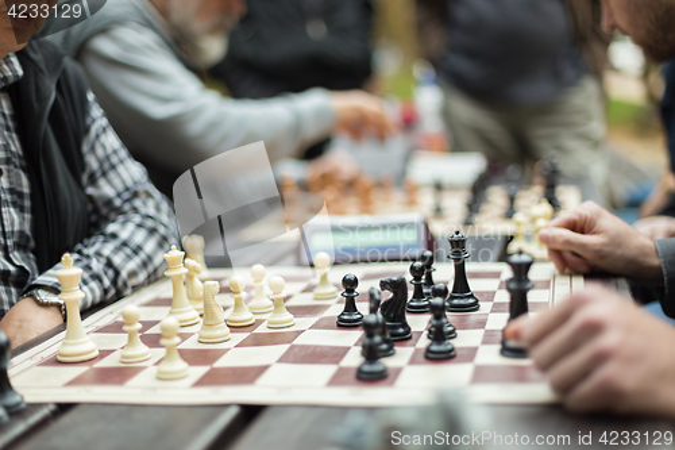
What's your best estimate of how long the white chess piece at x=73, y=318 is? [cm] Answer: Around 9.6 cm long.
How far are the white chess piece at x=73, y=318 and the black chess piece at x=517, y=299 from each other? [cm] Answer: Around 39.3 cm.
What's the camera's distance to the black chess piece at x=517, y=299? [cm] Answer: The black chess piece at x=517, y=299 sits about 81.9 cm away.
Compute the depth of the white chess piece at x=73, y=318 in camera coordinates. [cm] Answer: The camera is 86.2 cm from the white chess piece at x=73, y=318.
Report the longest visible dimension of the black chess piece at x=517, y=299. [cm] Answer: Roughly 9.0 cm.
